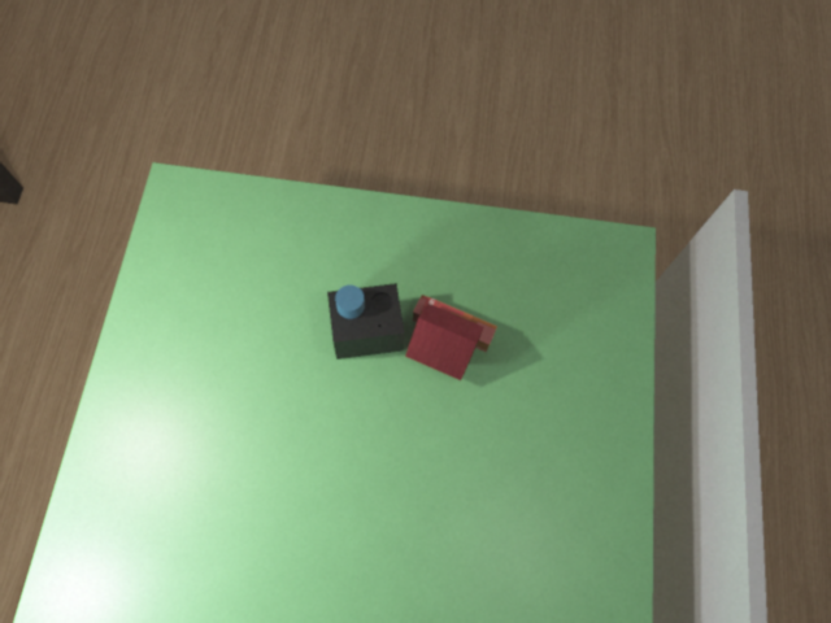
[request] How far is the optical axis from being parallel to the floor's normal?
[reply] roughly 21°
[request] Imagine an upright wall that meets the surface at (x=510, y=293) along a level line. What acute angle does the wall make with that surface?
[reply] roughly 90°
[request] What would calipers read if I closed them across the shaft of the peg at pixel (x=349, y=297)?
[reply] roughly 3.8 centimeters
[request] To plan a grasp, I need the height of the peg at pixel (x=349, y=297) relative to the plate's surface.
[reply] roughly 3.0 centimeters
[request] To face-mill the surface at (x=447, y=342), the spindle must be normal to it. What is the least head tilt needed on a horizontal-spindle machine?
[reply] roughly 37°
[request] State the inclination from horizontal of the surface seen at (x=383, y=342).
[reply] roughly 89°
